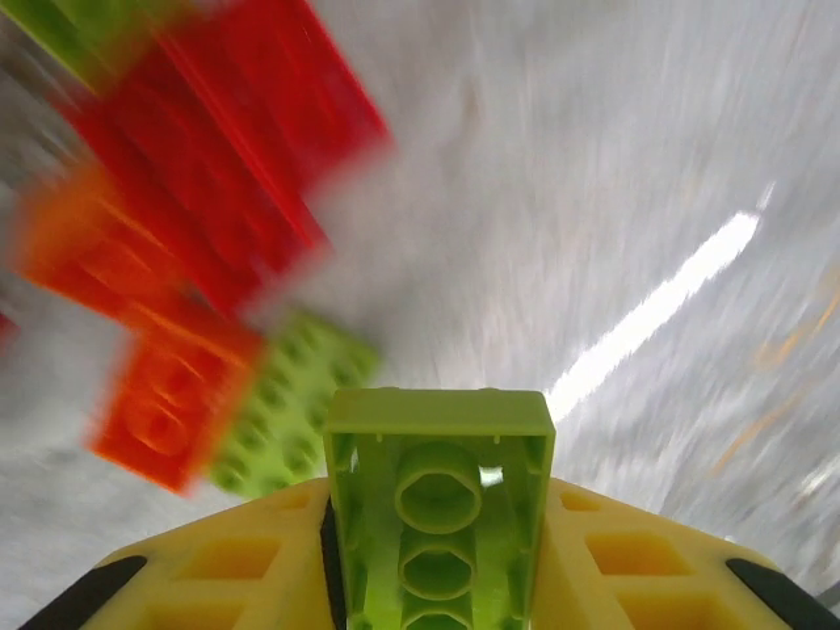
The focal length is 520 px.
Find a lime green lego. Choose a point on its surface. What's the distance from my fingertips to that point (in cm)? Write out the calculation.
Where the fingertips would meet: at (433, 509), depth ≈ 9.3 cm
Lime green lego: at (439, 473), depth ≈ 7.0 cm
Forward = object depth - fingertip depth = 7.0 - 9.3 = -2.3 cm
Right of the fingertips ≈ 0.0 cm
Down from the fingertips ≈ -1.4 cm
Distance = sqrt(forward^2 + right^2 + down^2) = sqrt((-2.3)^2 + 0.0^2 + (-1.4)^2) = 2.7 cm
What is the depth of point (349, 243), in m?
0.151
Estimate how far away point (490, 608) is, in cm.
8.3
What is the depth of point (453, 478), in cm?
7.6
